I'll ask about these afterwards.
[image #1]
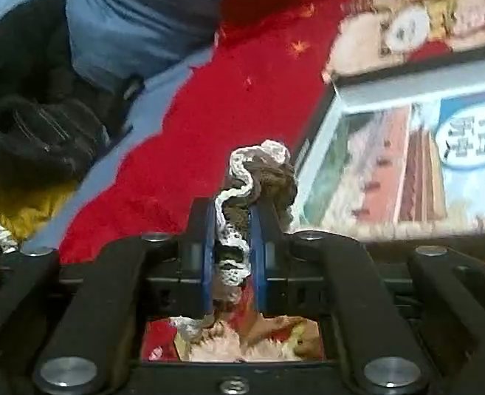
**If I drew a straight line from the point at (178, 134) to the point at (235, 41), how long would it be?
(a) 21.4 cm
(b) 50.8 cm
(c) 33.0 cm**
(a)

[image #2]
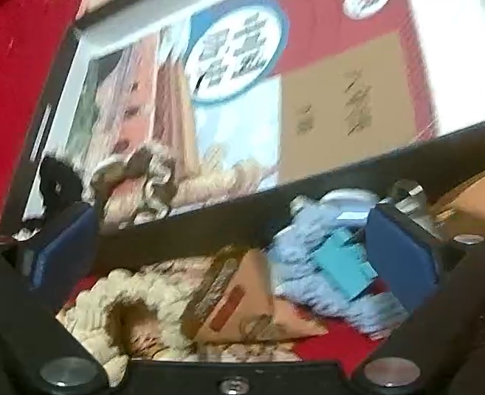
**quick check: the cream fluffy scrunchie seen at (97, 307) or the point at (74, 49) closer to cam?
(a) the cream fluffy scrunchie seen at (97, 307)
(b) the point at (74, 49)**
(a)

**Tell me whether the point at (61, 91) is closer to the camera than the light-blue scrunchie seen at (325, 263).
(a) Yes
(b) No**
(b)

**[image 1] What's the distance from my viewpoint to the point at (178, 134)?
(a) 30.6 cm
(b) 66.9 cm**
(b)

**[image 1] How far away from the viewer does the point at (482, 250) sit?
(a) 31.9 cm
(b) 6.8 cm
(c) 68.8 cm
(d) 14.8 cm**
(a)

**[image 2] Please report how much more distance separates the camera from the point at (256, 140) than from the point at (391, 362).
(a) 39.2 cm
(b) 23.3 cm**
(b)

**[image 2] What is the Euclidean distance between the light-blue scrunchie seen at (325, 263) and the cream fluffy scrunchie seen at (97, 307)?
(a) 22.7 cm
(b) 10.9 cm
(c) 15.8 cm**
(b)

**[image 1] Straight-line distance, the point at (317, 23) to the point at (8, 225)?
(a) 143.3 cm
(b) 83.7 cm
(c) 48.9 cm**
(c)

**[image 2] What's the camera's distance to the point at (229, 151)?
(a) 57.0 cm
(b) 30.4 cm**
(b)

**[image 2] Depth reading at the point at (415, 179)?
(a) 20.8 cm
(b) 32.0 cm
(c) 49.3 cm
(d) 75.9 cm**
(a)

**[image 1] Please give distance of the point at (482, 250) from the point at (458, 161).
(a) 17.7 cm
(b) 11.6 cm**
(b)

